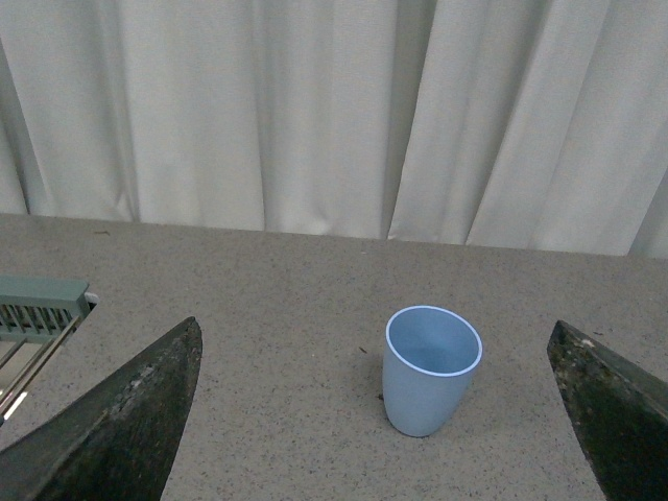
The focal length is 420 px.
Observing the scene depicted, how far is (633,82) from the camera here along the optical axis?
524 mm

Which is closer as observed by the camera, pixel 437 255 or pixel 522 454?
pixel 522 454

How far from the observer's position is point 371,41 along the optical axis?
50.7 cm

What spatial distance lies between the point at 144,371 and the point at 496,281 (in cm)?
58.3

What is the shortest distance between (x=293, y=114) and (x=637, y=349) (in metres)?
0.523

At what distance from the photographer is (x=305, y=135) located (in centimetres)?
58.3

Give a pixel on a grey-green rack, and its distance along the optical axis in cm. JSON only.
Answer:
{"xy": [40, 312], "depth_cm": 47.9}

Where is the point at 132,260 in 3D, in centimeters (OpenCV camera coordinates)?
(-28.7, 0.5, 59.2)

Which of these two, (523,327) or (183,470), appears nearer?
(183,470)

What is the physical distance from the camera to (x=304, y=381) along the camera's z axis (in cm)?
42.8

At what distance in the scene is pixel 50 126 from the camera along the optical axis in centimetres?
58.3

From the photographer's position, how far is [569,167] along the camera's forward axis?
0.600 meters

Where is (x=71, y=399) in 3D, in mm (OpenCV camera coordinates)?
(-252, 137, 397)

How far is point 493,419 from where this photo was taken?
1.322ft

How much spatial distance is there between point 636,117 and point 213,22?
0.559 metres

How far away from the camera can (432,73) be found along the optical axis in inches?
20.28

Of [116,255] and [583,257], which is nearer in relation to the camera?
[116,255]

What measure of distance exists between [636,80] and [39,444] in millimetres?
678

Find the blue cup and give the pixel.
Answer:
(428,371)
